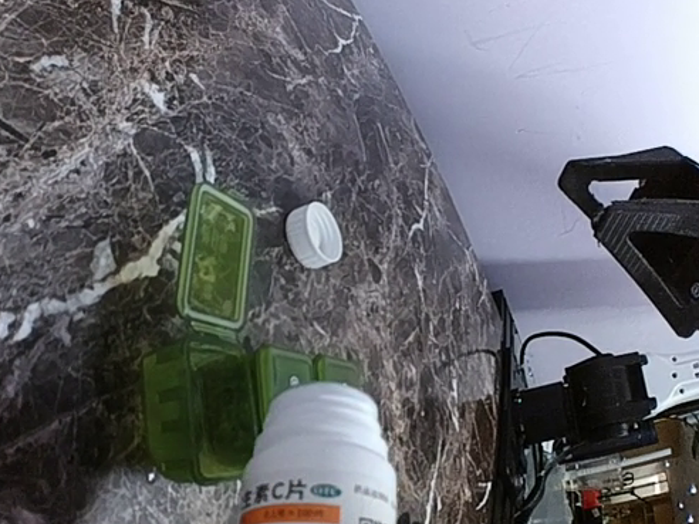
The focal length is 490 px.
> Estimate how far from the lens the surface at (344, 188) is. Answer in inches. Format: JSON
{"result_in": 11.6}
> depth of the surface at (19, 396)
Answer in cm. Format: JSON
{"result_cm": 9.2}
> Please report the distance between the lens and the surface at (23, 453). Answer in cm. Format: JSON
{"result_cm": 8.8}
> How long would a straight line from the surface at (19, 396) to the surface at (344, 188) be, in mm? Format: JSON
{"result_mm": 229}
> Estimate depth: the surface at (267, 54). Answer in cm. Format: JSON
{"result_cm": 26.1}
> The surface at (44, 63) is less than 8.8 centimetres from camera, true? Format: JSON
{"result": false}
